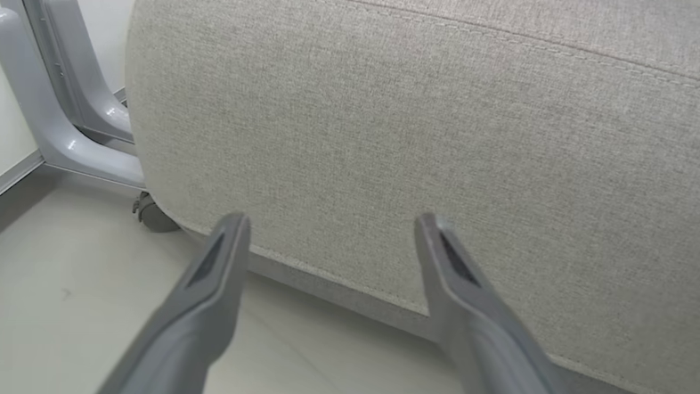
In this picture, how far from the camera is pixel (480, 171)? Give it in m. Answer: 0.258 m
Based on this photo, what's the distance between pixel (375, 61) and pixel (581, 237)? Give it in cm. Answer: 15.8 cm
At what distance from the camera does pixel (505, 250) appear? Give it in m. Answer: 0.281 m
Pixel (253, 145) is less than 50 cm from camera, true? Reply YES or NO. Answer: YES
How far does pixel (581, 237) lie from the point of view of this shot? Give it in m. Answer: 0.256 m
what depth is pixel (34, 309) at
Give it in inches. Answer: 18.0 in
